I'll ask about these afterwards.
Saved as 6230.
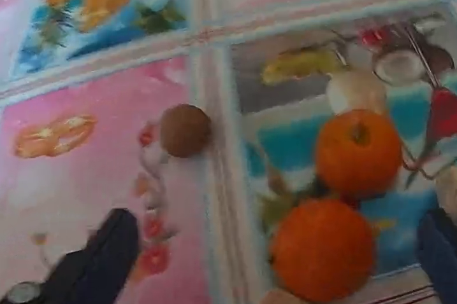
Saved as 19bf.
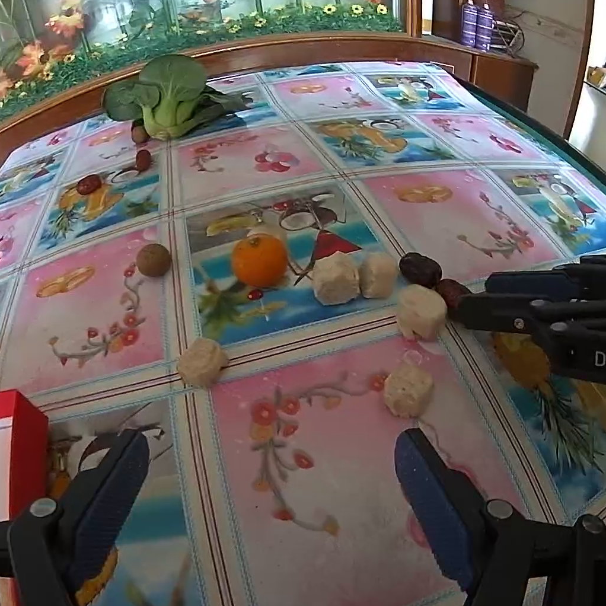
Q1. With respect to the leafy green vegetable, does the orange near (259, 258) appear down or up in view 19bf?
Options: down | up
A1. down

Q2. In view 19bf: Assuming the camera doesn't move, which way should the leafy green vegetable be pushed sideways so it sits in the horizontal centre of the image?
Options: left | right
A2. right

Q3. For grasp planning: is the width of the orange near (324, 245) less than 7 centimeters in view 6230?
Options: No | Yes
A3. Yes

